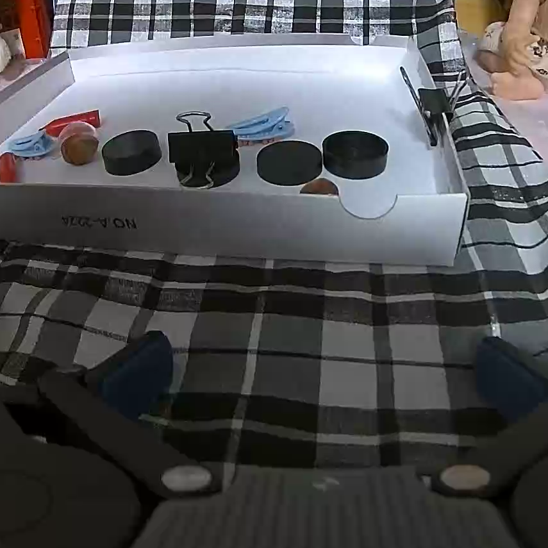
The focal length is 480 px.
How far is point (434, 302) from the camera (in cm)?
17.7
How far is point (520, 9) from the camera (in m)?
0.361
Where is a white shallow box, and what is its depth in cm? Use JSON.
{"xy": [406, 218], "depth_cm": 17.7}
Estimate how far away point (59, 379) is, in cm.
7.8
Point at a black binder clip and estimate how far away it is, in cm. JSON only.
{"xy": [206, 160], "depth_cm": 23.1}
